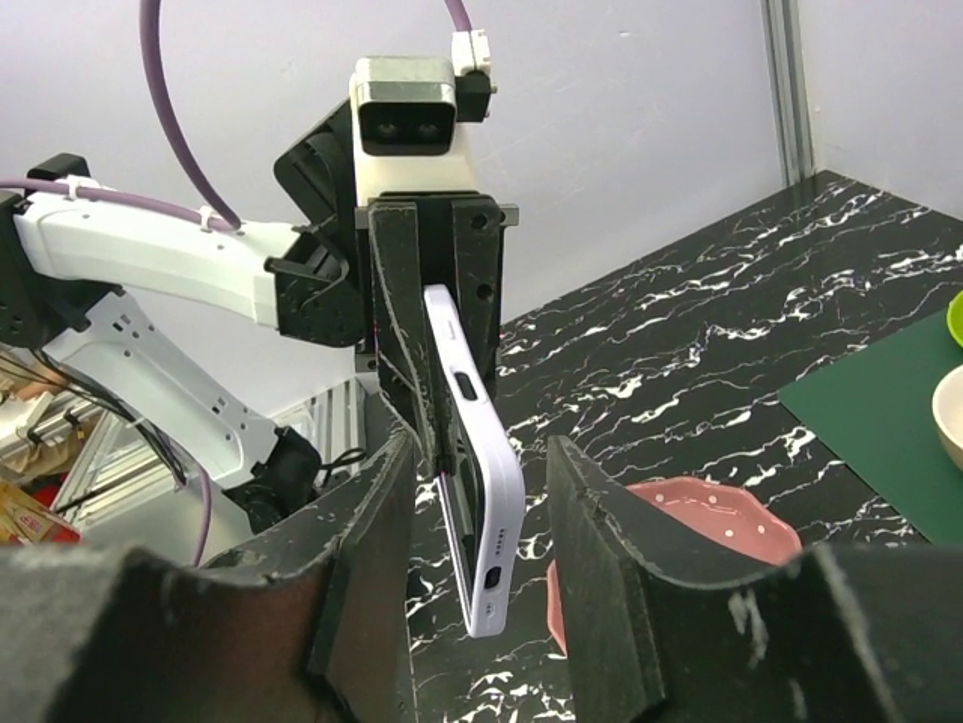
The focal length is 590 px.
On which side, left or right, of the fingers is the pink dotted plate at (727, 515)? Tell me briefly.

Hmm, right.

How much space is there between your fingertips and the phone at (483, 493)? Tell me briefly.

2.7 centimeters from the fingertips.

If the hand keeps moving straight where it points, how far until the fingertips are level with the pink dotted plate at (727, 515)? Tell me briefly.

Close to 13.4 centimeters.

